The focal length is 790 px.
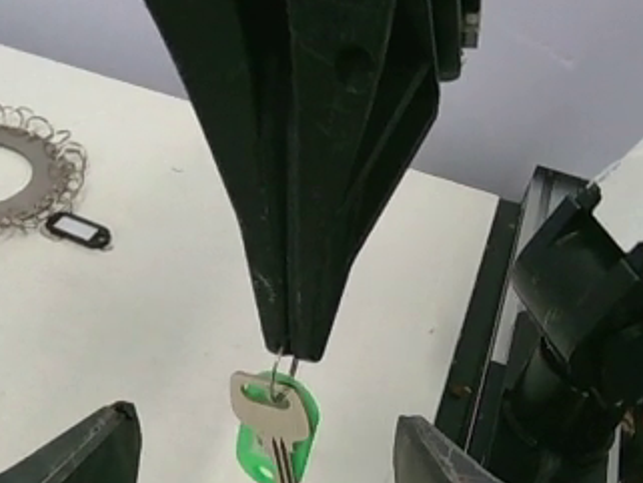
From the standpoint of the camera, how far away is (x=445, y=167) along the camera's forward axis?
29.41 inches

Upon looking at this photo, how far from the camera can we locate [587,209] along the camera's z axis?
0.39m

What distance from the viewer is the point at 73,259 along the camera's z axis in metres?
0.53

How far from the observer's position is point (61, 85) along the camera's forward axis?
715 mm

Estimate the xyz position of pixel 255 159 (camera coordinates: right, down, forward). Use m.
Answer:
(-0.014, -0.018, 0.175)

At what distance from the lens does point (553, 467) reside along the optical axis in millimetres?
446

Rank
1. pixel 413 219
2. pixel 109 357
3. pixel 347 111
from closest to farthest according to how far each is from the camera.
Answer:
pixel 347 111 → pixel 109 357 → pixel 413 219

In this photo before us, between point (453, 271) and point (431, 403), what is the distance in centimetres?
13.8

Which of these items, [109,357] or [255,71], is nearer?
[255,71]

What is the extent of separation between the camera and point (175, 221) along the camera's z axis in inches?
23.03

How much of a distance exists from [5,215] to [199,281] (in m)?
0.15

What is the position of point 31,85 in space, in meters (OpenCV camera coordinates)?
(-0.258, -0.138, 0.707)

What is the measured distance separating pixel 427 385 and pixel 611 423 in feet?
0.37

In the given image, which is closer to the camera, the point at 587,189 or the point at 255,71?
the point at 255,71

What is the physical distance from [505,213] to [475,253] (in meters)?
0.07

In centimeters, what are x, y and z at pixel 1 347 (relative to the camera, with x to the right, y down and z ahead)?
(-19.2, 6.3, 46.0)

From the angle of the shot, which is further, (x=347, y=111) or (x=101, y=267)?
(x=101, y=267)

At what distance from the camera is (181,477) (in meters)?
0.41

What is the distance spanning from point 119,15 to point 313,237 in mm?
647

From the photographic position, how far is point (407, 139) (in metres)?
0.21

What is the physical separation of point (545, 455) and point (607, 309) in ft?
0.41

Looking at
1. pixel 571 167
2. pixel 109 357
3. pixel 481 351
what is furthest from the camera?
pixel 571 167

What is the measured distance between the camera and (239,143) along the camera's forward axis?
6.83 inches
